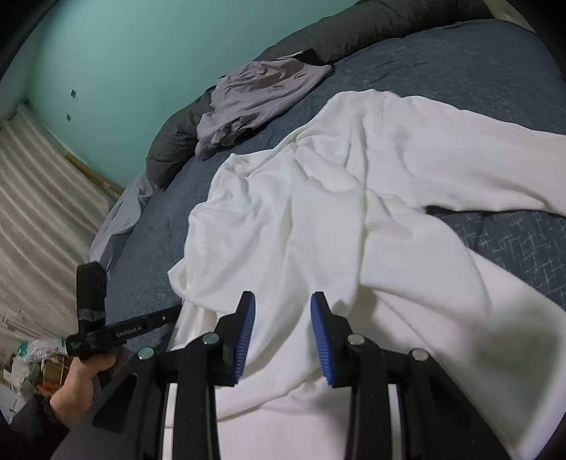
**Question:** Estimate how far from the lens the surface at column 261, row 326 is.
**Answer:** 17.2 cm.

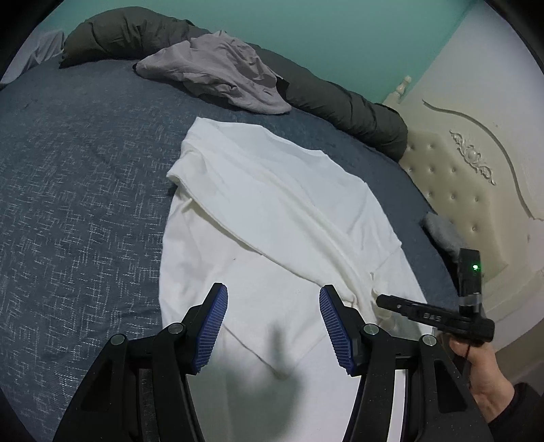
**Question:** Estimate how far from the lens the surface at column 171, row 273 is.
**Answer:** 17.0 cm.

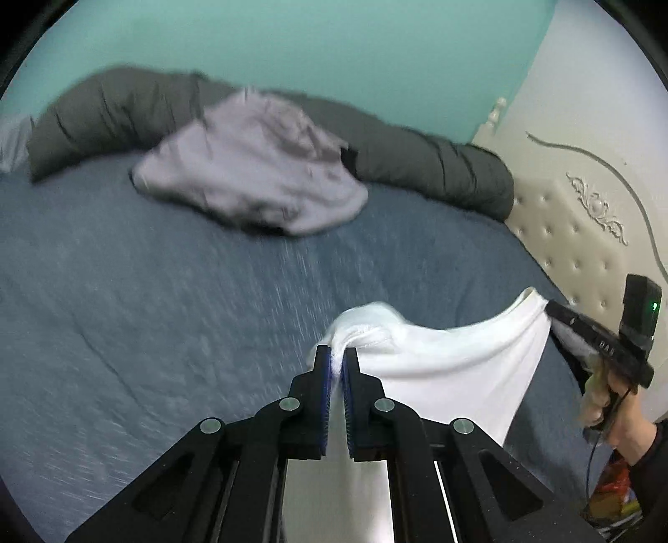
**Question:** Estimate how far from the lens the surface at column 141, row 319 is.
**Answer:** 23.7 cm.

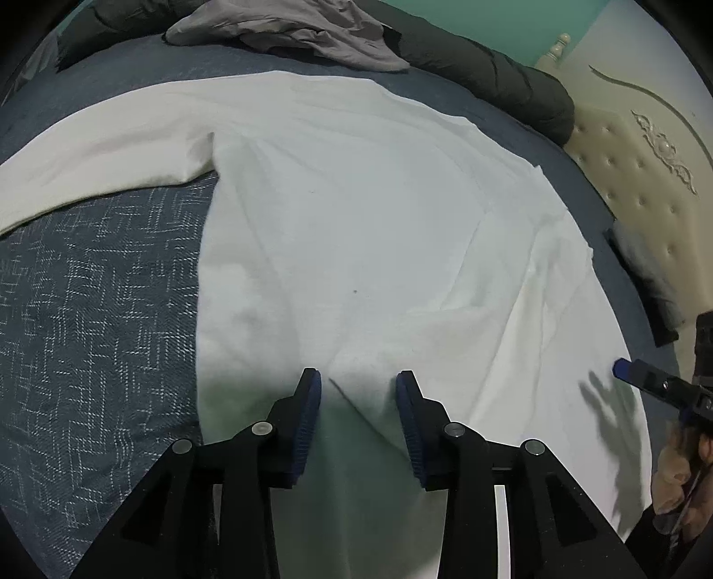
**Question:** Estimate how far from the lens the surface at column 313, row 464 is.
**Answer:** 9.6 cm.

